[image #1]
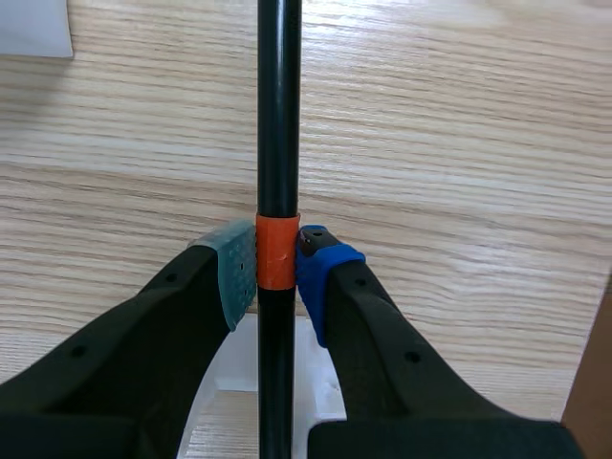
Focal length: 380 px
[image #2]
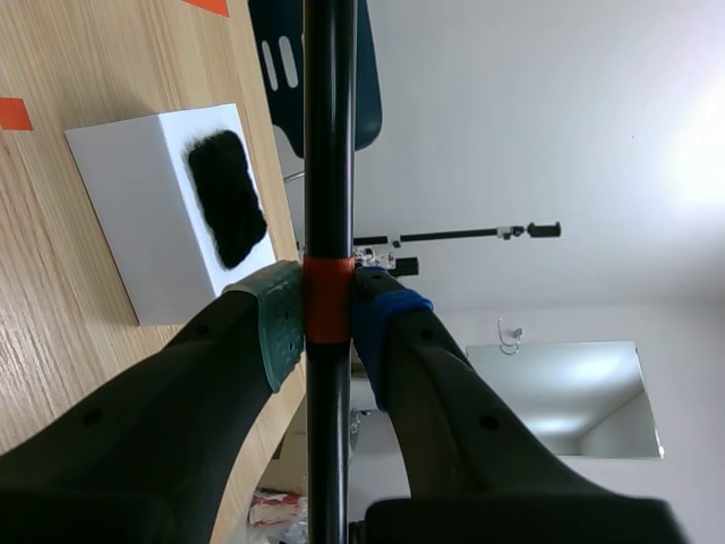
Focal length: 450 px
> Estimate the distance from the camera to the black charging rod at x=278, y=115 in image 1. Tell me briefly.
Maybe 9.7 cm.
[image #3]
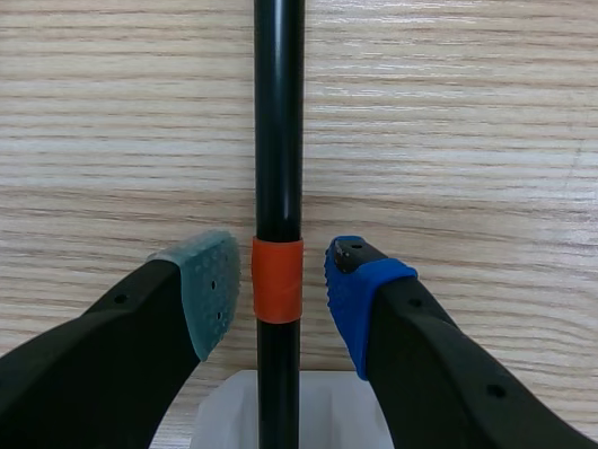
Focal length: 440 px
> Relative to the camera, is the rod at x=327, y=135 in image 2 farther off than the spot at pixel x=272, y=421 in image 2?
no
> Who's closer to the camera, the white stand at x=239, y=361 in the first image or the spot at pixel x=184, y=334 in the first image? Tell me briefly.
Closer: the spot at pixel x=184, y=334 in the first image
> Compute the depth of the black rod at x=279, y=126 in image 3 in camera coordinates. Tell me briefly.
9.5 cm from the camera.
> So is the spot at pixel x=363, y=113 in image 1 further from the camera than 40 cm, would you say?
no
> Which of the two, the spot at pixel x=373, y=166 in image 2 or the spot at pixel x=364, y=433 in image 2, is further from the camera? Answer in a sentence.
I think the spot at pixel x=364, y=433 in image 2.
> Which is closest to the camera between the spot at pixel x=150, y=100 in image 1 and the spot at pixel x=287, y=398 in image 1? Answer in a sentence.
The spot at pixel x=287, y=398 in image 1 is closest.
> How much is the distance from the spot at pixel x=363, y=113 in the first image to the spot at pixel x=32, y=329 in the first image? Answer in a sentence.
It comes to 18.8 cm.
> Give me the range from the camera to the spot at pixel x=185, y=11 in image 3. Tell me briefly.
Maybe 12.0 cm.
